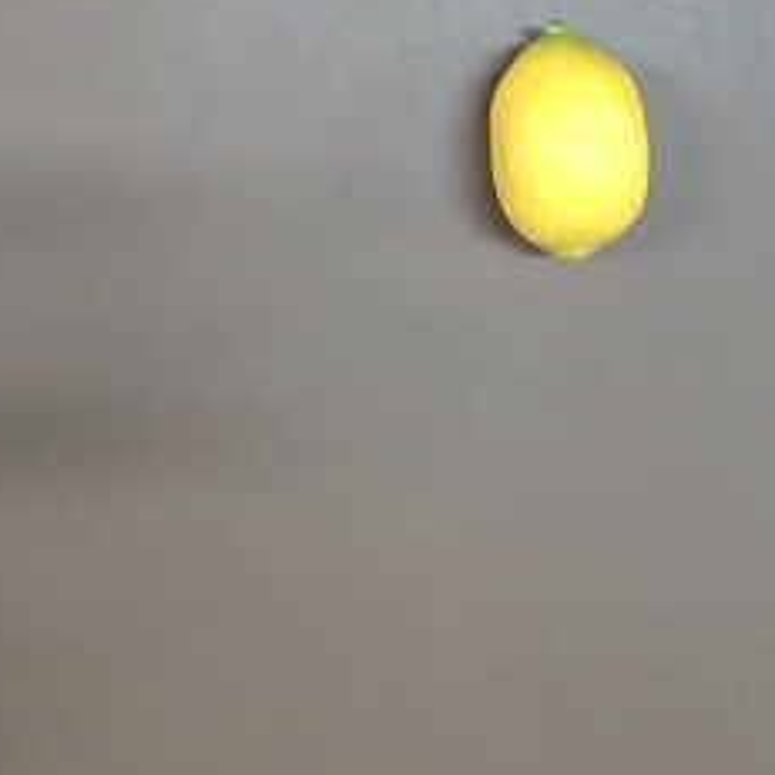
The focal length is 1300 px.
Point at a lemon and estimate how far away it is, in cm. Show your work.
Location: (572, 142)
Endpoints: (570, 28), (570, 260)
Size in pixels = 260 - 28 = 232 px
Actual size ≈ 9.0 cm
Depth = focal length · actual size / size in pixels = 1300 · 9.0 / 232 = 50.4 cm
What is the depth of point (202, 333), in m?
0.569
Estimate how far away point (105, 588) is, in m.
0.595
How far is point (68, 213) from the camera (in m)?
0.558
